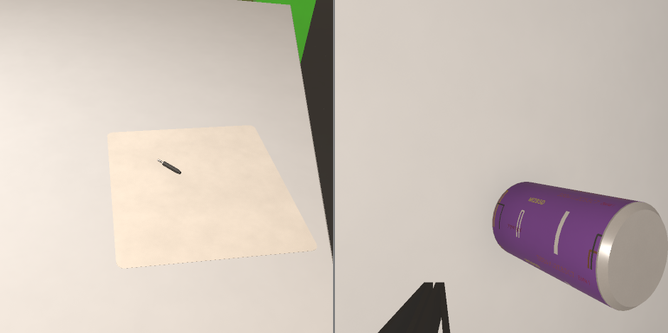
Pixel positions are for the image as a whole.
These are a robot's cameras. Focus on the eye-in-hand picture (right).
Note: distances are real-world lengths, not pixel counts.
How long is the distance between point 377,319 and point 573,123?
0.237m

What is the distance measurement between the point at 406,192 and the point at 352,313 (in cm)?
8.8

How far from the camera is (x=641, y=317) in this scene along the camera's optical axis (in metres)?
0.401

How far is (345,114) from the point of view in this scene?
21.0 cm

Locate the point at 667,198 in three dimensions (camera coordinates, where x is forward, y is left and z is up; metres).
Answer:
(0.414, -0.218, -0.042)

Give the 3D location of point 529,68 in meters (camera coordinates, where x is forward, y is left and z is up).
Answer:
(0.284, -0.025, 0.087)

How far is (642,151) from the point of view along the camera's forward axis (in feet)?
1.242

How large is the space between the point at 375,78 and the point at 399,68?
0.018 m

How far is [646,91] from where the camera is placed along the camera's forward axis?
0.375 m

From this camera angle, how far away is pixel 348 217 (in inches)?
8.46

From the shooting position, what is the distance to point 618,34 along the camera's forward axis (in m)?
0.343

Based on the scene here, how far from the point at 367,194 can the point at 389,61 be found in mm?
92

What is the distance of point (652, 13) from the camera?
0.371 meters

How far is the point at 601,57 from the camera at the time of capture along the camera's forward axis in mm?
331

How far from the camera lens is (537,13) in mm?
285

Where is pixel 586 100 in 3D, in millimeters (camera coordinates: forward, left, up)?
(323, -86, 67)
